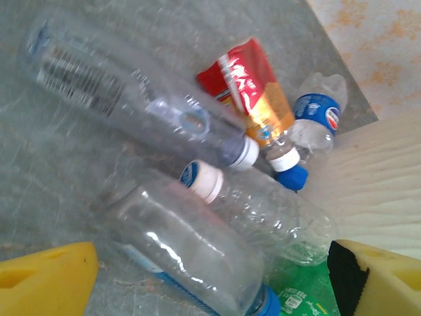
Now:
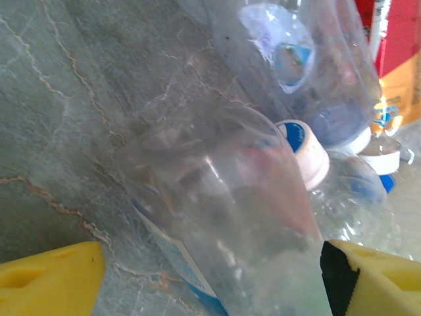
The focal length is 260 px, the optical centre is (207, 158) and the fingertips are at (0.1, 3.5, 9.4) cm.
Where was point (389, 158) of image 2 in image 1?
[290, 155]
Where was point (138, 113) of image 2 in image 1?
[101, 188]
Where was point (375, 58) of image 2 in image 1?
[240, 103]
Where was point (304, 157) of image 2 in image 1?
[200, 181]
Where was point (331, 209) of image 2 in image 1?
[235, 208]
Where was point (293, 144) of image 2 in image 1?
[194, 175]
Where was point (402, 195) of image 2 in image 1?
[320, 176]
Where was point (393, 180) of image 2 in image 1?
[305, 169]
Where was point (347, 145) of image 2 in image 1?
[242, 161]
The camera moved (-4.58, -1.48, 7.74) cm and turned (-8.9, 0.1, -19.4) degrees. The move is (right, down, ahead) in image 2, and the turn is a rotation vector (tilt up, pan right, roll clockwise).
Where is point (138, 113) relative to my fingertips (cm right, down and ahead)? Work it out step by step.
Same point in image 1: (101, 188)
Lens distortion: small
Without the rotation = (101, 188) rotated by (8.9, -0.1, 19.4) degrees = (103, 111)
Disparity in x = 103 - 138 = -35 px
Pixels from centre = 103 - 207 = -104 px
Depth = (focal length × move right - pixels from centre × move ahead) / disparity = (260 × (-4.58) - (-104) × 7.74) / (-35) = (-1190.8 - (-804.96)) / (-35) = -385.84 / (-35) = 11.0 cm
Right of the camera = (x - centre x) × depth / focal length = (138 - 207) × 11.0 / 260 = -2.9 cm
Down from the camera = (y - centre y) × depth / focal length = (113 - 158) × 11.0 / 260 = -1.9 cm
From the fingertips = (right, down, depth) - fingertips = (-2.9, -1.9, 11.0) - (0.1, 3.5, 9.4) = (-3.0, -5.4, 1.6) cm
Would closing now pinch that exact spot? no
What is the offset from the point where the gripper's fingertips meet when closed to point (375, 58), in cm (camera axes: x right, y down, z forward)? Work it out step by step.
Same point in image 1: (240, 103)
Lens distortion: small
Without the rotation = (240, 103) rotated by (8.9, -0.1, 19.4) degrees = (265, 75)
Disparity in x = 265 - 375 = -110 px
Pixels from centre = 265 - 207 = 58 px
Depth = (focal length × move right - pixels from centre × move ahead) / disparity = (260 × (-4.58) - 58 × 7.74) / (-110) = (-1190.8 - 448.92) / (-110) = -1639.72 / (-110) = 14.9 cm
Right of the camera ≈ 9.8 cm
Down from the camera ≈ -5.8 cm
From the fingertips = (right, down, depth) - fingertips = (9.8, -5.8, 14.9) - (0.1, 3.5, 9.4) = (9.7, -9.3, 5.5) cm
Would closing now pinch that exact spot? no
